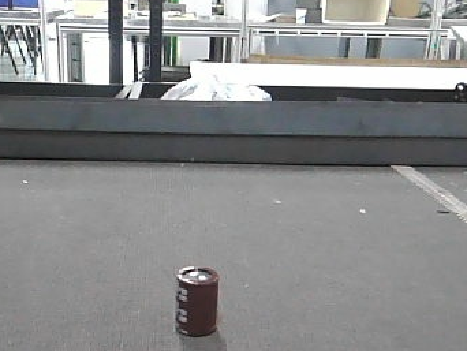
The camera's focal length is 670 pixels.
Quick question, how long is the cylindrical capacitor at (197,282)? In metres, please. Roughly 0.049 m at its longest.
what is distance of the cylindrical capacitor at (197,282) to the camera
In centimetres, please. I'd say 46.4 cm.
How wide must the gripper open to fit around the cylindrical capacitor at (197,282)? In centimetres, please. 2.9 cm, roughly.
